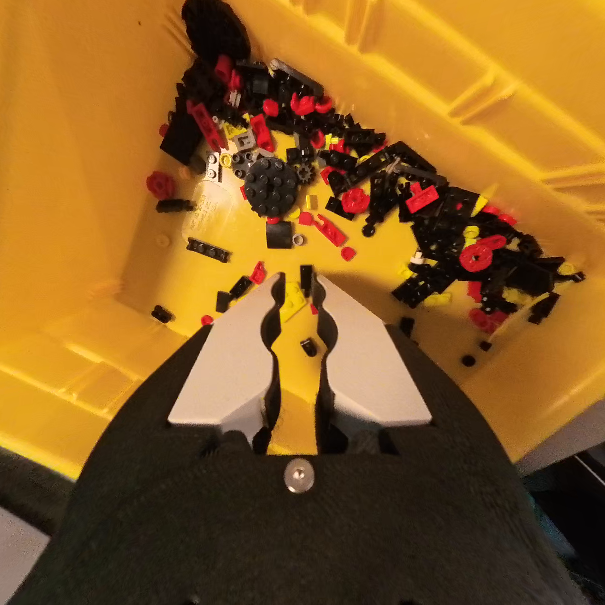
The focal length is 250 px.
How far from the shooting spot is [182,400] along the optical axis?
0.068 metres

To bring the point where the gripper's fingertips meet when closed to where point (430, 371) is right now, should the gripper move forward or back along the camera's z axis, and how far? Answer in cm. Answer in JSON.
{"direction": "back", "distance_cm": 7.5}

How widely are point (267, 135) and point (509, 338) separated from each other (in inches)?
8.08

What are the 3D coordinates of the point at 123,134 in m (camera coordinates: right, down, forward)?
(-0.091, -0.085, 0.129)

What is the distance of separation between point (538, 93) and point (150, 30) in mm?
153

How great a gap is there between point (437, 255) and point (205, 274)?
0.154 metres

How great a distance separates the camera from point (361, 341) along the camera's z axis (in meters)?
0.088

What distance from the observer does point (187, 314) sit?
7.56 inches

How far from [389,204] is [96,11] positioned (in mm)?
146

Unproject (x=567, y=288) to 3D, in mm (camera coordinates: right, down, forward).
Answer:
(167, -9, 160)

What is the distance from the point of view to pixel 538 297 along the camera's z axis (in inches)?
6.01

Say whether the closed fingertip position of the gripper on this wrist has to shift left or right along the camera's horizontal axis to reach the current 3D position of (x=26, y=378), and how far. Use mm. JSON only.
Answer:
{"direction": "left", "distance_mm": 138}

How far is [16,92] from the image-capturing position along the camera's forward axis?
0.088 m

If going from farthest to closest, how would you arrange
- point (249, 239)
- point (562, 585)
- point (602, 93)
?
point (249, 239) > point (602, 93) > point (562, 585)

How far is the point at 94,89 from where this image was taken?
0.107 meters

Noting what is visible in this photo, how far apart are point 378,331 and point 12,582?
2625 millimetres

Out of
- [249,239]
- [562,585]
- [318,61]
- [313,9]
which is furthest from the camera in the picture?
[249,239]

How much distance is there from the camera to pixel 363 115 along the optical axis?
5.08 inches

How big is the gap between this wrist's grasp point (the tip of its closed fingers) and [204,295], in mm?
79

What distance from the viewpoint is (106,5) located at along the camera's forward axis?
0.095 metres

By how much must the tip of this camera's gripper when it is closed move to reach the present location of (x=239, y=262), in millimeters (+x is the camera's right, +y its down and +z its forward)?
(-44, -12, 22)

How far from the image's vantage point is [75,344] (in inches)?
5.98

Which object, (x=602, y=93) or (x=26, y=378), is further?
(x=26, y=378)

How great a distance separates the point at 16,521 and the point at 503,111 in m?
2.724

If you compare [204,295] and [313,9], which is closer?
[313,9]

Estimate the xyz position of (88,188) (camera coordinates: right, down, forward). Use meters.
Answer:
(-0.108, -0.057, 0.128)

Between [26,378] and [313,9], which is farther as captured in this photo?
[26,378]
